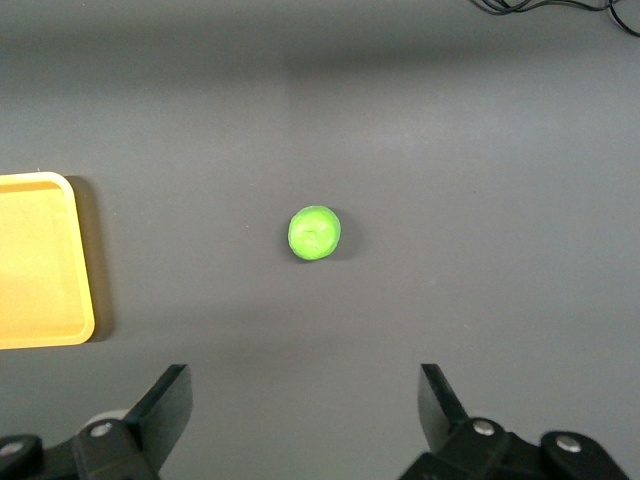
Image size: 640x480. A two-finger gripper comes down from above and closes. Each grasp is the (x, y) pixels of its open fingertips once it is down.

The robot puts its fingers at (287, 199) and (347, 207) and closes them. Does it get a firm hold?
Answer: No

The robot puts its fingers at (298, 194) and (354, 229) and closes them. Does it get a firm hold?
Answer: No

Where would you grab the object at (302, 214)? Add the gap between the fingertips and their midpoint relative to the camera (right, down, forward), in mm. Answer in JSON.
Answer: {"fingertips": [[286, 215], [341, 249]], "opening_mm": 90, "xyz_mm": [-12, -12, 537]}

